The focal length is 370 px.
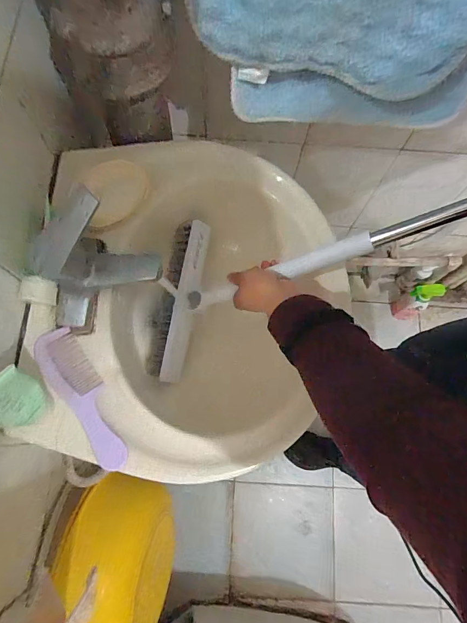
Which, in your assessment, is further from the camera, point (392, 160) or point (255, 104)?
point (392, 160)

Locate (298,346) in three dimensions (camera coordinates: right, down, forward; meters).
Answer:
(0.068, 0.038, 0.389)

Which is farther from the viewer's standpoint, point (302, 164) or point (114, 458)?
point (302, 164)

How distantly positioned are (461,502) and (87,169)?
1.880 ft

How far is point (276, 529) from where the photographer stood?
1.09 meters

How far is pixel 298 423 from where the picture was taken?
481 mm

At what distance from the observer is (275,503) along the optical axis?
110.9 cm

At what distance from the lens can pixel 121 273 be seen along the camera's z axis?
0.46 metres

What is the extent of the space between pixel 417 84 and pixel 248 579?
121.8 cm

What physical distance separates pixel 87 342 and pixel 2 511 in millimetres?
330

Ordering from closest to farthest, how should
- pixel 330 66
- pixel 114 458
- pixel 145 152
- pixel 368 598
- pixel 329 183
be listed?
pixel 114 458
pixel 330 66
pixel 145 152
pixel 329 183
pixel 368 598

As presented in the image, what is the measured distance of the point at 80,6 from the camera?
15.24 inches

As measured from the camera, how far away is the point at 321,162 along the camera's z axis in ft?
2.66

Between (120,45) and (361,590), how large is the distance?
134.5 centimetres

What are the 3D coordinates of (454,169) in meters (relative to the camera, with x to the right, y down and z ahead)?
(0.467, -0.299, 0.801)

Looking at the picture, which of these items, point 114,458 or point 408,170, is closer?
point 114,458

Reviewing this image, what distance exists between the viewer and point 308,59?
0.46m

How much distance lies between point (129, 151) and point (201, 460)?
0.45m

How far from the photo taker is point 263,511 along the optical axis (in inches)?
43.37

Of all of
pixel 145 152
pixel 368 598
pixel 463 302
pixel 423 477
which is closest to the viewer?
pixel 423 477

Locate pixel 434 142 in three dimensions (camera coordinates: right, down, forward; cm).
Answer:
(39.0, -32.7, 74.1)

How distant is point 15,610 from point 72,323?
1.238 feet

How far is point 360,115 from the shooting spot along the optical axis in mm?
558
